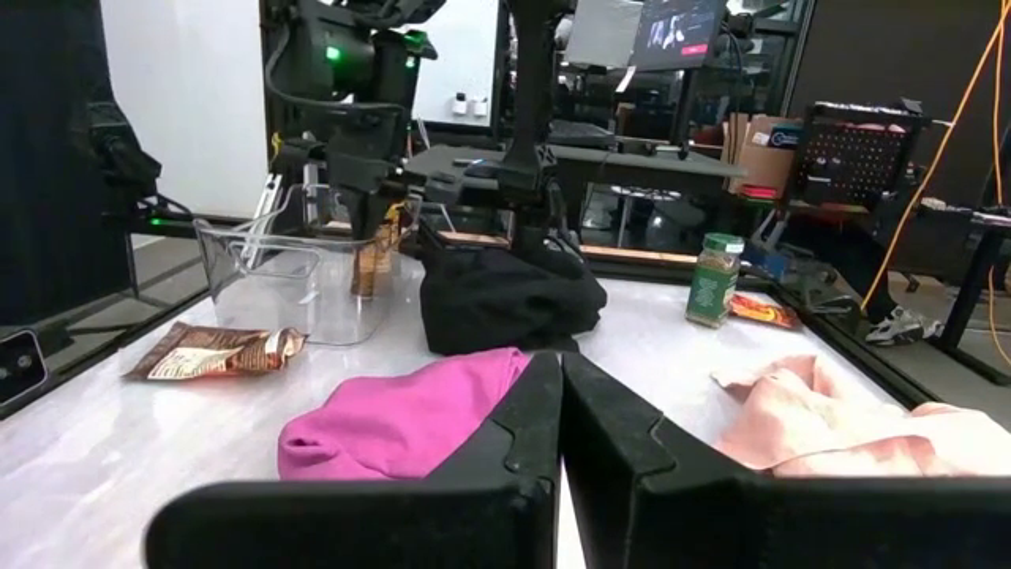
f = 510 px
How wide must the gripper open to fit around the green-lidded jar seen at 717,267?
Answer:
Looks like 1.8 inches.
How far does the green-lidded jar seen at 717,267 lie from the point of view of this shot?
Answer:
Looks like 23.2 inches.
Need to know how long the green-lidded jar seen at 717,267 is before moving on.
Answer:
Looks like 4.4 inches.
